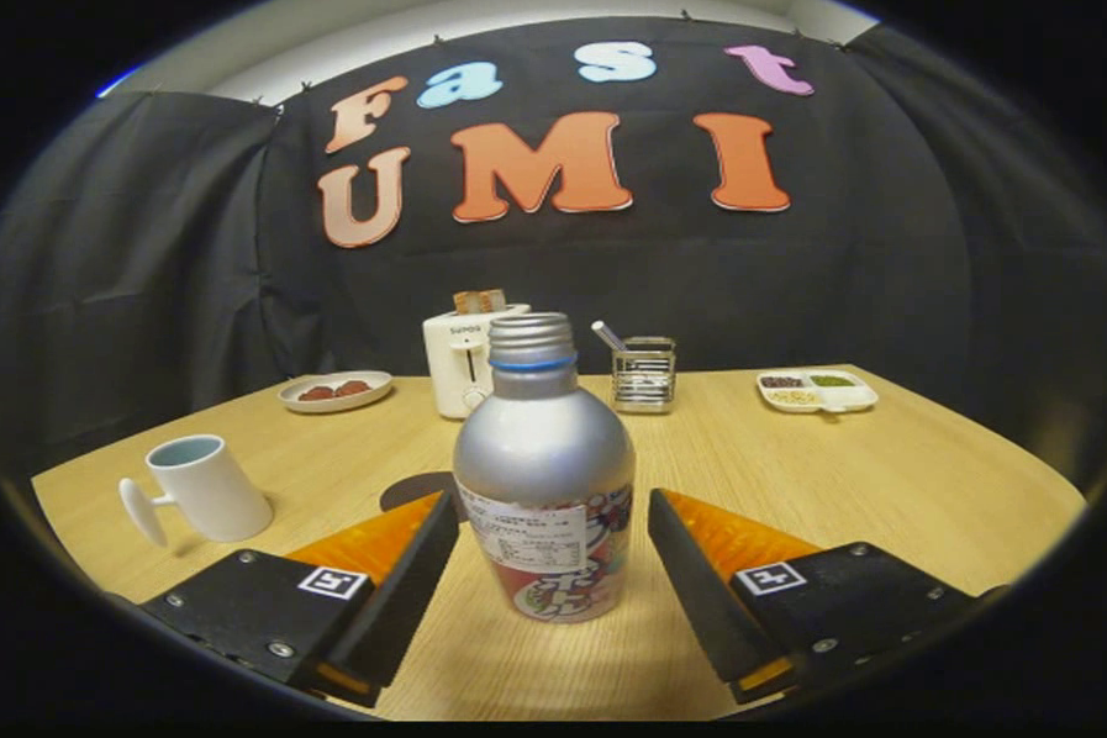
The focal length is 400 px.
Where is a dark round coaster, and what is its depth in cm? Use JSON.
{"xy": [415, 488], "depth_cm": 36.1}
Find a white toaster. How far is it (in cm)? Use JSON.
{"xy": [463, 363], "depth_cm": 53.3}
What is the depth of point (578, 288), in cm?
84.7
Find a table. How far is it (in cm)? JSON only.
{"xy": [849, 481], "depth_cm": 27.5}
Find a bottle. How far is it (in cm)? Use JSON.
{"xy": [544, 474], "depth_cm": 13.9}
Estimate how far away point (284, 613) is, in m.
0.06
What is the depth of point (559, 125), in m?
0.75
